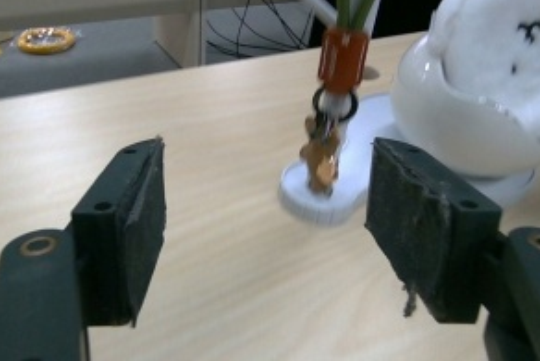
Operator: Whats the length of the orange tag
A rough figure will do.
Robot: 4 centimetres
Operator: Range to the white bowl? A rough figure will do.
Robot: 28 centimetres
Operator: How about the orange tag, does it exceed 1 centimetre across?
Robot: yep
